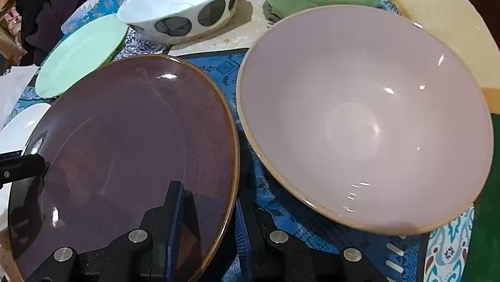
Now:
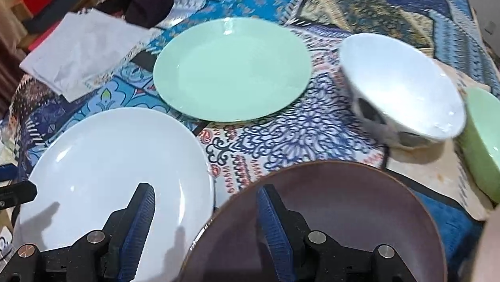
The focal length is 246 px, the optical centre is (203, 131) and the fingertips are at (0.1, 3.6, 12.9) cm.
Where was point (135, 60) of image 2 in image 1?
[30, 83]
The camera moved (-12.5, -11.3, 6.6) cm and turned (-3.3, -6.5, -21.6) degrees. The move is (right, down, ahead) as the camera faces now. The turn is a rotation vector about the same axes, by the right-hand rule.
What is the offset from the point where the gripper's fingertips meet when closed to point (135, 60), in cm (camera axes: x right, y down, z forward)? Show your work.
In image 1: (30, 83)
Lens distortion: too large to triangulate
Estimated depth: about 31.5 cm
Right of the camera: about -9.3 cm
Down from the camera: about -9.7 cm
Offset = (right, down, depth) - fingertips = (-9.3, -9.7, 31.5) - (0.1, 3.6, 12.9) = (-9.4, -13.3, 18.6) cm
If I closed now, would that point be between the fingertips? no
